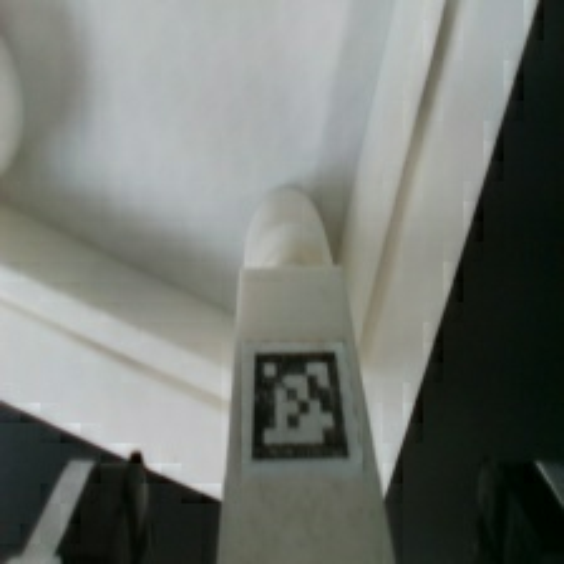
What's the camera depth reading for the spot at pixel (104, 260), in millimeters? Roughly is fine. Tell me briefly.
It's about 148 mm away.

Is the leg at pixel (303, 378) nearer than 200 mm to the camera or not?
Yep

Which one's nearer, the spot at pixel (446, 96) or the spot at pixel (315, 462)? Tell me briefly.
The spot at pixel (315, 462) is closer.

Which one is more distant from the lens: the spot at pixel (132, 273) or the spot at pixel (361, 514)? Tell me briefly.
It would be the spot at pixel (132, 273).

